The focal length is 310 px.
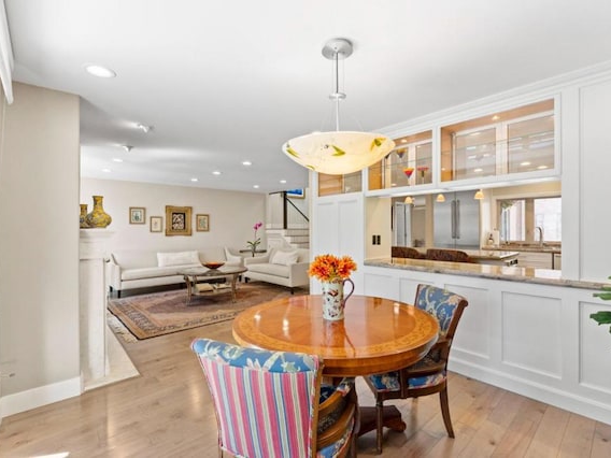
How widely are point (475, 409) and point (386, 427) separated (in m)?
0.75

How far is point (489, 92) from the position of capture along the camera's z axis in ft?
8.30

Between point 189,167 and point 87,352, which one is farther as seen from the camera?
point 189,167

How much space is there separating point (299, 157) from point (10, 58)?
6.00 feet

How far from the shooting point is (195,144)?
13.4 feet

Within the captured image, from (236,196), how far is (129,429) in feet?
23.6

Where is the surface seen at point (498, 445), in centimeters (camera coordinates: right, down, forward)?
(116, 131, 191)

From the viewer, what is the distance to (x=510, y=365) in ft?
8.44

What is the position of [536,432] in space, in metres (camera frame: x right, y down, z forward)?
(1.48, 1.31, 2.03)

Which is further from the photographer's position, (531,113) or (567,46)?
(531,113)

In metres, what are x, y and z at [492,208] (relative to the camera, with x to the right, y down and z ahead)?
(3.56, -0.40, 6.03)

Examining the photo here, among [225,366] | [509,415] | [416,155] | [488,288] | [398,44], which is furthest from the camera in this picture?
[416,155]

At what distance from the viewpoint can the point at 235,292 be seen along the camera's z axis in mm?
5620

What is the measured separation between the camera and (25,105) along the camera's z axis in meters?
2.31

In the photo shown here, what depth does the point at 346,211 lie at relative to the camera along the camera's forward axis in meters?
3.74

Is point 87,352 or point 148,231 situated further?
point 148,231

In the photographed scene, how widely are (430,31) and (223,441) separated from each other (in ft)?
7.30

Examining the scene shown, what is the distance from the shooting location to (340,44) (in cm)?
180

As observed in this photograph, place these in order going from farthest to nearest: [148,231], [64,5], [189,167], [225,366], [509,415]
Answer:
[148,231]
[189,167]
[509,415]
[64,5]
[225,366]

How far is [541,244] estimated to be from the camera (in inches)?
220

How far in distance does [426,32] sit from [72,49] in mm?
2066

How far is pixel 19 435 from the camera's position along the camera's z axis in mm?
1993

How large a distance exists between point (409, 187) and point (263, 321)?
214 centimetres
